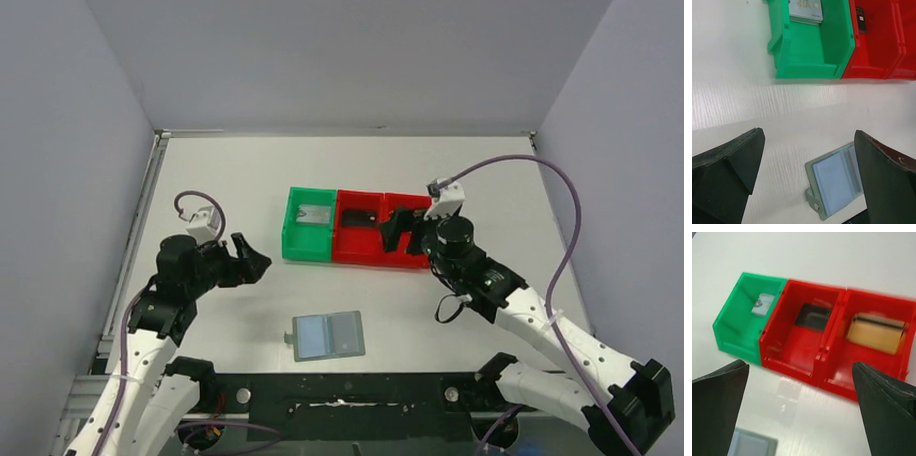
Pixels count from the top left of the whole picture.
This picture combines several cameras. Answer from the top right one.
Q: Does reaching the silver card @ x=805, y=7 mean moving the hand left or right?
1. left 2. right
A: 1
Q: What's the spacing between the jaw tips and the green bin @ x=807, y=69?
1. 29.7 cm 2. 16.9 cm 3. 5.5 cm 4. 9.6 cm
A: 2
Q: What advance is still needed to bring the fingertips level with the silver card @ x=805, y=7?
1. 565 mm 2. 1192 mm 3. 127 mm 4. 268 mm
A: 4
